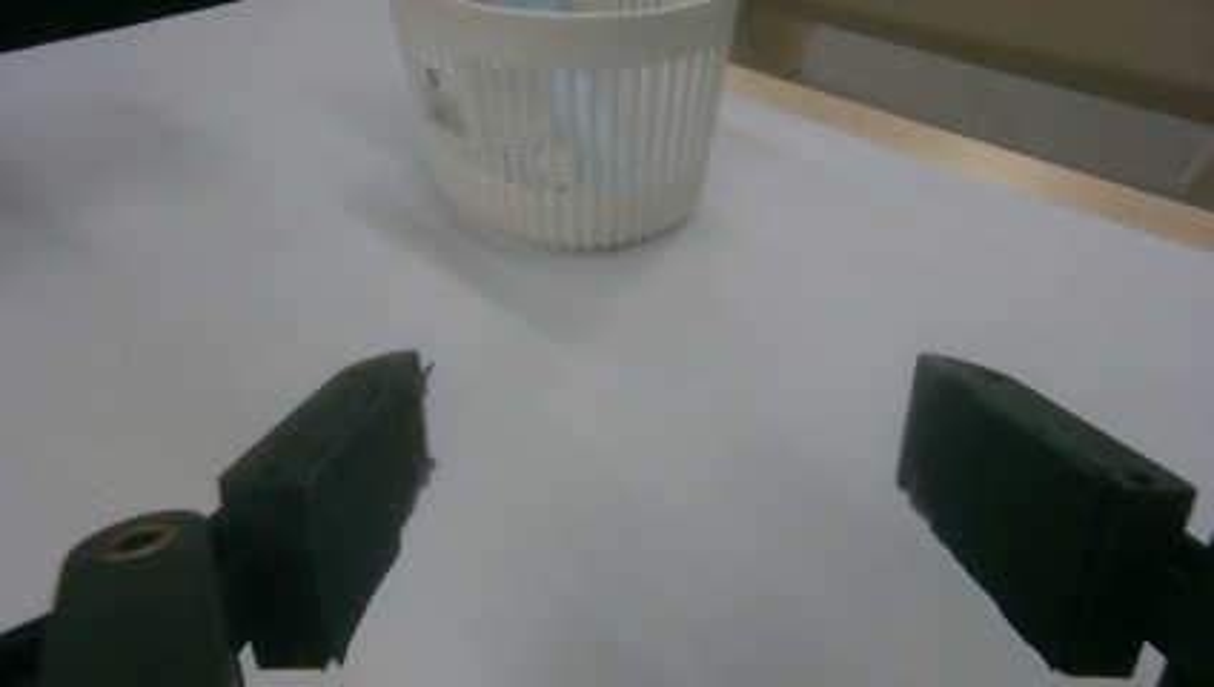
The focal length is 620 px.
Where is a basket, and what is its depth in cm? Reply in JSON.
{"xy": [565, 121], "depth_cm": 24.1}
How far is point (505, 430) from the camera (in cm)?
21.5
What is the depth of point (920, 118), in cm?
200.7
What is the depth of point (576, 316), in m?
0.26
